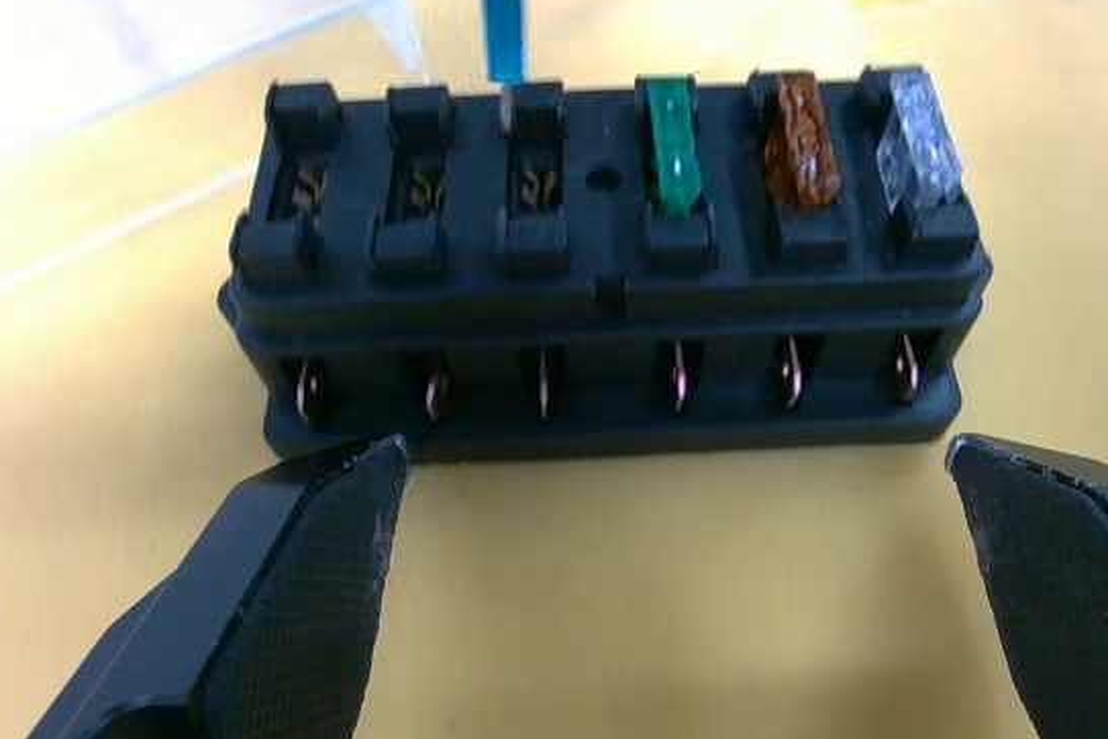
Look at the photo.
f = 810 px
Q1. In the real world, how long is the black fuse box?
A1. 91 millimeters

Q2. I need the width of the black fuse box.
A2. 50 millimeters

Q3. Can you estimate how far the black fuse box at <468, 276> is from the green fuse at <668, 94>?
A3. 35 millimeters

